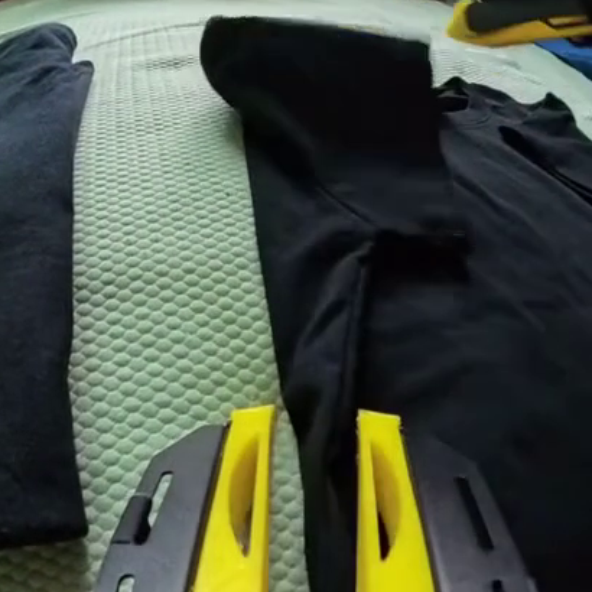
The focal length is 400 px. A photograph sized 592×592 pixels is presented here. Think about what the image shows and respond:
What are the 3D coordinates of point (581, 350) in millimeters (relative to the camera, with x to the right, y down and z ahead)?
(155, 19, 189)

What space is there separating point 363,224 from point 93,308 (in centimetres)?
13.8

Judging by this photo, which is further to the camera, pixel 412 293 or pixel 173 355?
pixel 412 293

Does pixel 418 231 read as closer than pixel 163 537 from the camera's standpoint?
No

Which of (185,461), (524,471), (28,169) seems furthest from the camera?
(28,169)

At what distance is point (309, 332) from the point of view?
17.2 centimetres

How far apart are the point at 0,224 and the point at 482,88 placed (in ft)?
1.532

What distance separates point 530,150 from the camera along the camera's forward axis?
1.101 feet

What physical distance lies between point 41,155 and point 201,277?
0.356ft

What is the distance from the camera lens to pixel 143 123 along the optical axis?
27.1 cm

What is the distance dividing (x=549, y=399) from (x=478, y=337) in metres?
0.046

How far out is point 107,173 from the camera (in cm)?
22.9

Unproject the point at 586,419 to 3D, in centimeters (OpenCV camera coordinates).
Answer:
(14.3, 5.0, 16.1)

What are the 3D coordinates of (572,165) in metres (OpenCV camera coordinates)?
(0.251, -0.143, 0.333)

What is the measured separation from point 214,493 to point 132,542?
0.022m

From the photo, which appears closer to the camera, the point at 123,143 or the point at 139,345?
the point at 139,345

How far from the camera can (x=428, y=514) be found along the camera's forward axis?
0.076 meters

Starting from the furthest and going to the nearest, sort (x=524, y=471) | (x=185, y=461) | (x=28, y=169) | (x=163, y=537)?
(x=28, y=169), (x=524, y=471), (x=185, y=461), (x=163, y=537)

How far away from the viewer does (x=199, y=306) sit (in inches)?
7.15

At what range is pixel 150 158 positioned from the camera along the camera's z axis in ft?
0.802

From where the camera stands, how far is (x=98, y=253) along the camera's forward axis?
0.192 metres

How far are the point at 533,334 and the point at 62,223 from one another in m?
0.232

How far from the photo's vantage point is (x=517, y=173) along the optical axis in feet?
1.004
